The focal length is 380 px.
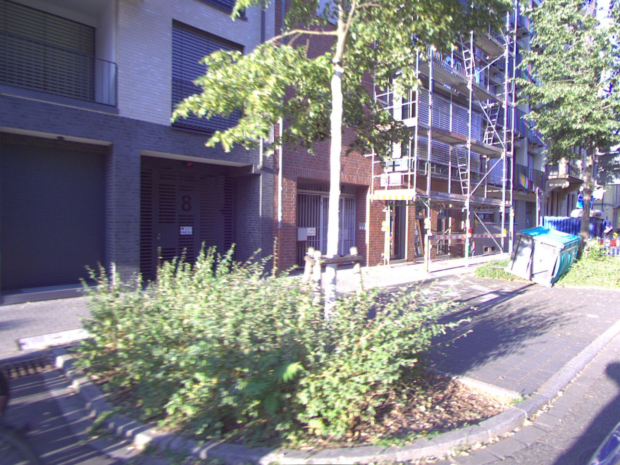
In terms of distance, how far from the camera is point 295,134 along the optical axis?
4634 mm

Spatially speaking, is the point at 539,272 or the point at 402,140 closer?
the point at 402,140

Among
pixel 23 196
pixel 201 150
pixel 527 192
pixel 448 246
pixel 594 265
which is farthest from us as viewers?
pixel 527 192

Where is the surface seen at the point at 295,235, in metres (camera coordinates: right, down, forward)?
(-0.40, 0.06, 10.71)

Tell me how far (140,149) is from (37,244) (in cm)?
255

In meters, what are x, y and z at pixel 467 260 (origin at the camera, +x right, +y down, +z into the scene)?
(6.28, 1.06, 15.10)

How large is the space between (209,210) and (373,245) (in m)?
5.56

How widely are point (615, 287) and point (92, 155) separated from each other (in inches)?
485

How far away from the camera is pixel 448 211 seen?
1650cm

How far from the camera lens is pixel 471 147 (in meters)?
14.6

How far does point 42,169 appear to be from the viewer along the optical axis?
24.4 ft

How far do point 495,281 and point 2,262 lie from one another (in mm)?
10764

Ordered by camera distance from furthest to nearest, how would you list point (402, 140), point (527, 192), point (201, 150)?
point (527, 192), point (201, 150), point (402, 140)

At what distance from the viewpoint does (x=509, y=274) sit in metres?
10.7

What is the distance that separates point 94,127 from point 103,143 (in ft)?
2.18

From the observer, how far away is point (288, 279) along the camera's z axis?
514 centimetres

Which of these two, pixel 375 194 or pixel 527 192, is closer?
pixel 375 194

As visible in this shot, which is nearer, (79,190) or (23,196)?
(23,196)

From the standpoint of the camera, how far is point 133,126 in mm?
7889

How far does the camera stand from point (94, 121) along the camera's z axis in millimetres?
7435

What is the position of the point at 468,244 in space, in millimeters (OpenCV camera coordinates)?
(6922, 506, 16469)

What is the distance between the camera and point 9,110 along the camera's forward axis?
21.7 feet

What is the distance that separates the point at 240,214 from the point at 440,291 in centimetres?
563
